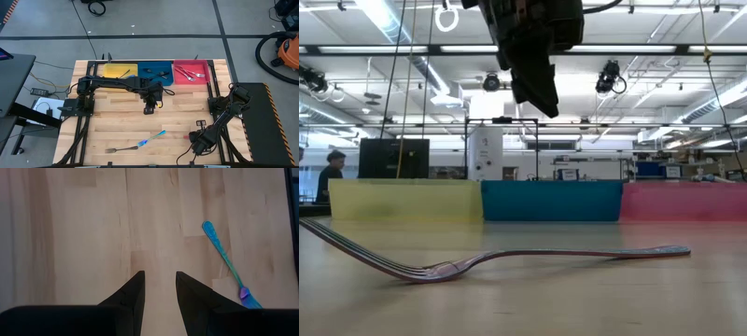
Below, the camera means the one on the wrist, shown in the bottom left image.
[request] So is the blue iridescent utensil at pixel (224, 256) left of the fingers, or right of them?
[reply] It's right for the blue iridescent utensil at pixel (224, 256).
[request] What advance is still needed to bring the fingertips level with the blue iridescent utensil at pixel (224, 256) in inches?
[reply] About 6.2 inches.
